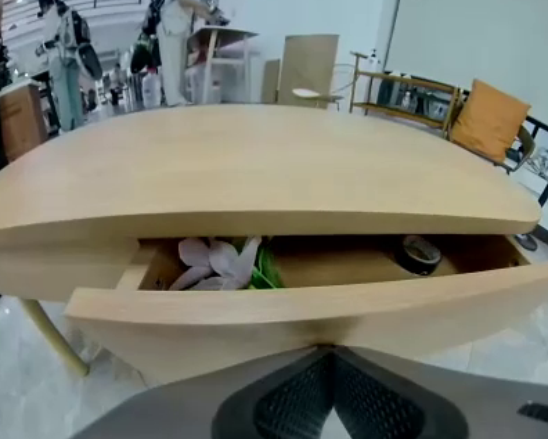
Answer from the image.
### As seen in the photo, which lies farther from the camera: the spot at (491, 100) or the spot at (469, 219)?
spot at (491, 100)

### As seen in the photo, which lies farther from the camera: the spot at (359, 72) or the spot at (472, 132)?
spot at (359, 72)

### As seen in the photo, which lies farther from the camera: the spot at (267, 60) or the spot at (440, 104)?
spot at (267, 60)

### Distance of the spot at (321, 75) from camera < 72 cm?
no

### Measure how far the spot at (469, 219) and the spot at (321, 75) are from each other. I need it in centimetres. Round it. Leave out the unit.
205

